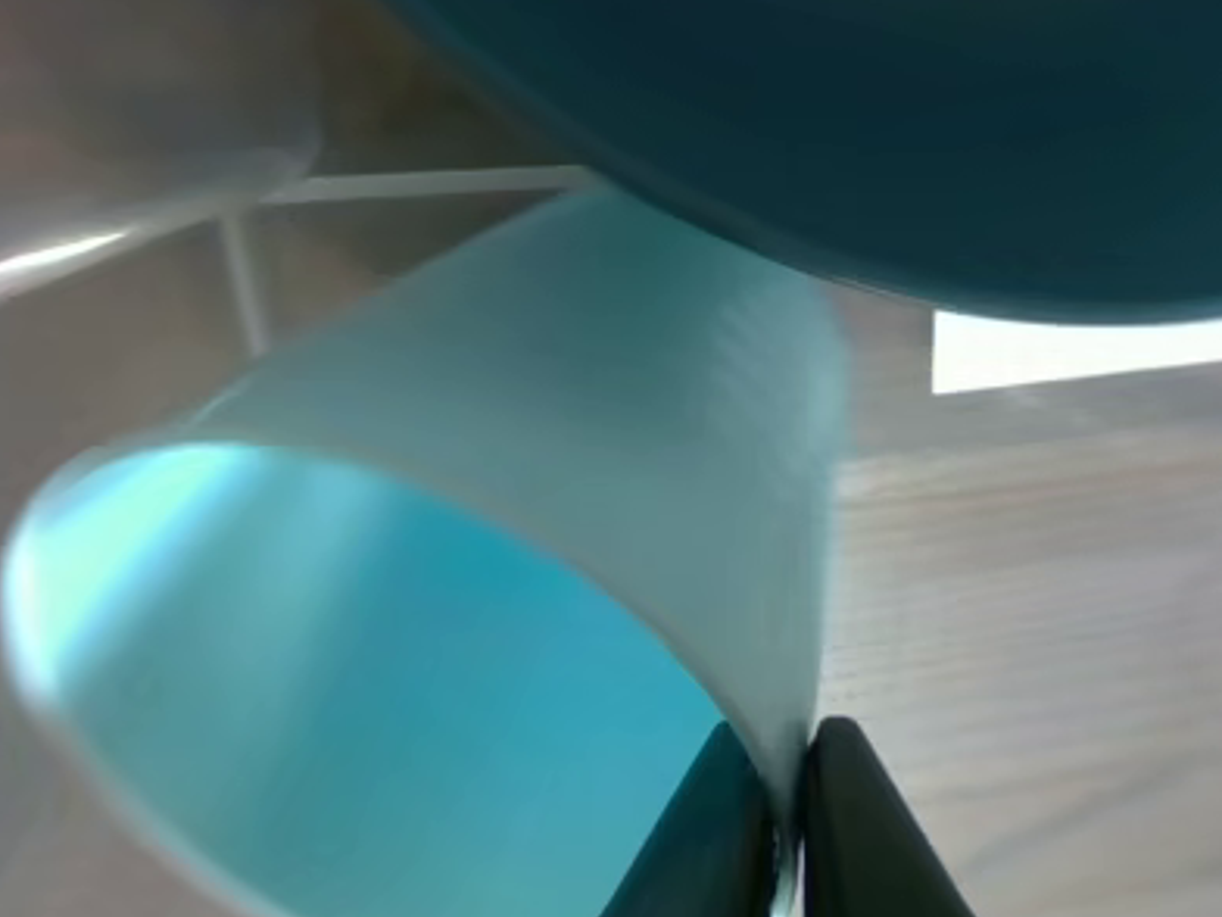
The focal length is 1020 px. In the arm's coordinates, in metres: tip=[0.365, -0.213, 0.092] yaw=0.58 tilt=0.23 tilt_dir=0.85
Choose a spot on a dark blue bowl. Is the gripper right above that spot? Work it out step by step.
Dark blue bowl: at (1045, 82)
Going straight down, the gripper lands at: (637, 387)
Gap right in the picture ≈ 0.044 m
Gap up in the picture ≈ 0.058 m
Picture right, in the arm's axes = (cos(yaw), sin(yaw)) = (cos(0.58), sin(0.58)) = (0.836, 0.548)
Picture up, in the arm's axes = (-sin(yaw), cos(yaw)) = (-0.548, 0.836)
Move = gap right · picture right + gap up · picture up = 0.044 · (0.836, 0.548) + 0.058 · (-0.548, 0.836) = (0.005, 0.073) m
Target = tip + move = (0.365, -0.213) + (0.005, 0.073) = (0.370, -0.140) m
Distance to move = √(0.005² + 0.073²) = 0.073 m
Lined up (within 0.02 m)? 0.073 ≥ 0.02, so no
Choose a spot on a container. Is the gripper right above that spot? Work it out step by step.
Container: at (42, 98)
Going straight down, the gripper lands at: (637, 387)
Gap right in the picture ≈ -0.085 m
Gap up in the picture ≈ 0.052 m
Picture right, in the arm's axes = (cos(yaw), sin(yaw)) = (cos(0.58), sin(0.58)) = (0.836, 0.548)
Picture up, in the arm's axes = (-sin(yaw), cos(yaw)) = (-0.548, 0.836)
Move = gap right · picture right + gap up · picture up = -0.085 · (0.836, 0.548) + 0.052 · (-0.548, 0.836) = (-0.100, -0.003) m
Target = tip + move = (0.365, -0.213) + (-0.100, -0.003) = (0.265, -0.216) m
Distance to move = √((-0.100)² + (-0.003)²) = 0.100 m
Lined up (within 0.02 m)? 0.100 ≥ 0.02, so no
